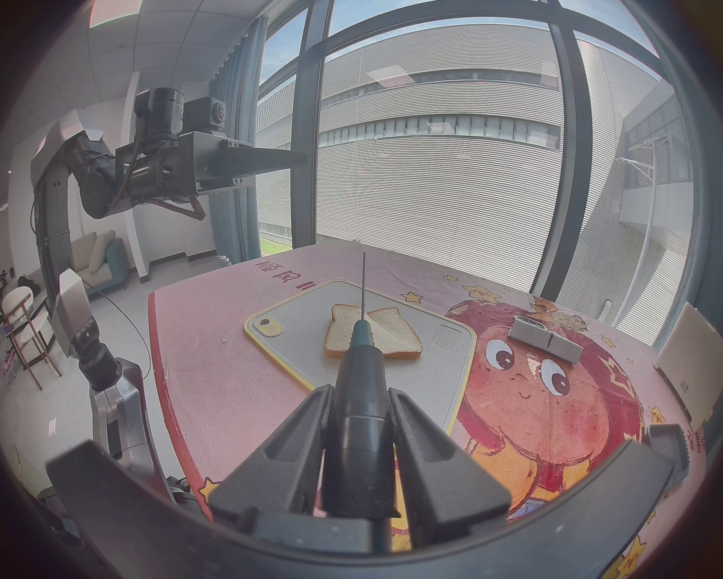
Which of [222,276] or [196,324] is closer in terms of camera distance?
[196,324]

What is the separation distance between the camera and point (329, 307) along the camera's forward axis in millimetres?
289

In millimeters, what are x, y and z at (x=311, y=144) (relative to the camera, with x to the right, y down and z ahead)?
(-327, -937, 1086)

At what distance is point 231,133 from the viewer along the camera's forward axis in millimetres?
1184

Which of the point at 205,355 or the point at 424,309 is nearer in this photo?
the point at 205,355

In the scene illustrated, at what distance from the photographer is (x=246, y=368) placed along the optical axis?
6.92 inches

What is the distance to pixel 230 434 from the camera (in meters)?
0.113

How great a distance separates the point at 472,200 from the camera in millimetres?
681

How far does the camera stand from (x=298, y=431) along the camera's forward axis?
0.054 m

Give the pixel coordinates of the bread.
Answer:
(374, 332)

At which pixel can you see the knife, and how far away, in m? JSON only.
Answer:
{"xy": [362, 377], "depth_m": 0.075}

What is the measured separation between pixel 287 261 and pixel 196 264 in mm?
2874

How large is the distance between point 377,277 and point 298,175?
3.609 feet

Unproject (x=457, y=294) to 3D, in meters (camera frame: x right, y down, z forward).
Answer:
(0.186, 0.014, 0.358)

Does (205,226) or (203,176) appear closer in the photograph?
(203,176)

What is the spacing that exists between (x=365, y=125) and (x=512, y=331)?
3.574 ft

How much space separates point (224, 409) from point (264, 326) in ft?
0.390

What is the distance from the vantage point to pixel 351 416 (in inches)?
2.45

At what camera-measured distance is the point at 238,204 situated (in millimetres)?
1435
